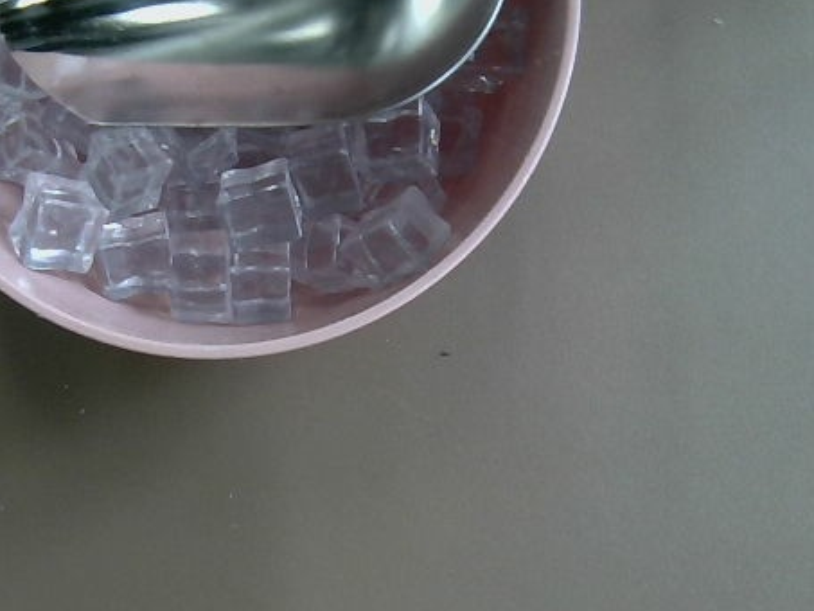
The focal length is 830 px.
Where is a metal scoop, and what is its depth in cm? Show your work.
Location: (248, 18)
Edge pixels: (6, 46), (475, 46)
Apparent span = 475 − 6 = 469 px
Real span ≈ 13.6 cm
Distance from the camera = focal length × real span ÷ apparent span = 830 × 13.6 ÷ 469 = 24.1 cm
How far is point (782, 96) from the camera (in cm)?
31.6
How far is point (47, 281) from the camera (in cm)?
25.3
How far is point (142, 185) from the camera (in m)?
0.27
